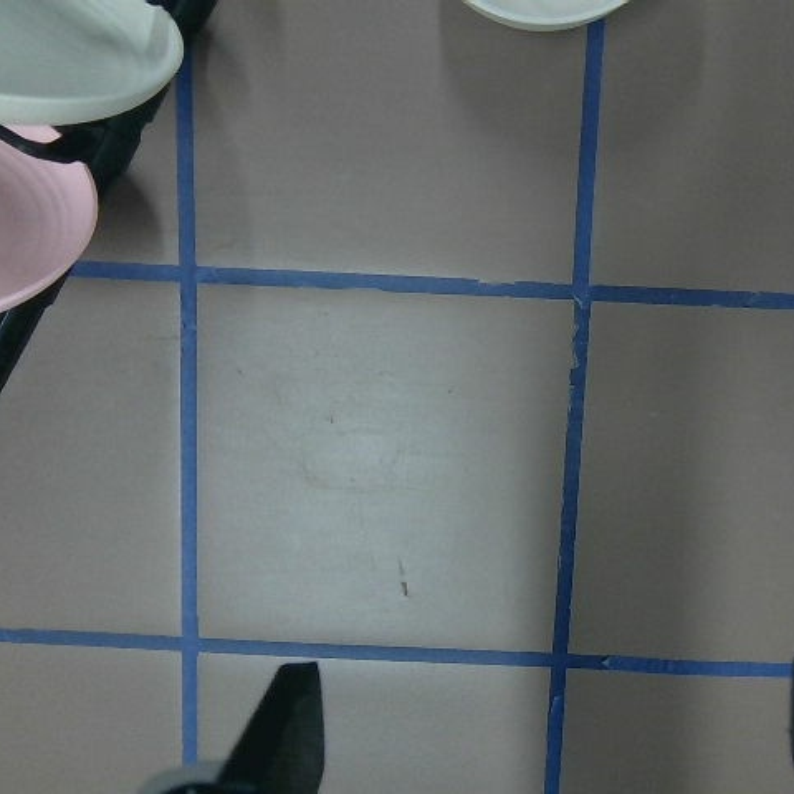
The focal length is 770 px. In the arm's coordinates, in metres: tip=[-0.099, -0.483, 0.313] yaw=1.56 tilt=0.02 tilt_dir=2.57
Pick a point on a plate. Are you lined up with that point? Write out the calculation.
Plate: pixel (27, 207)
Where the gripper would land: (512, 440)
Gap right in the picture ≈ -0.267 m
Gap up in the picture ≈ 0.143 m
Picture right, in the arm's axes = (cos(yaw), sin(yaw)) = (cos(1.56), sin(1.56)) = (0.011, 1.000)
Picture up, in the arm's axes = (-sin(yaw), cos(yaw)) = (-1.000, 0.011)
Move = gap right × picture right + gap up × picture up = -0.267 × (0.011, 1.000) + 0.143 × (-1.000, 0.011) = (-0.146, -0.265) m
Goal = tip + move = (-0.099, -0.483) + (-0.146, -0.265) = (-0.245, -0.748) m
Distance to move = √((-0.146)² + (-0.265)²) = 0.303 m
Lined up (within 0.02 m)? 0.303 ≥ 0.02, so no
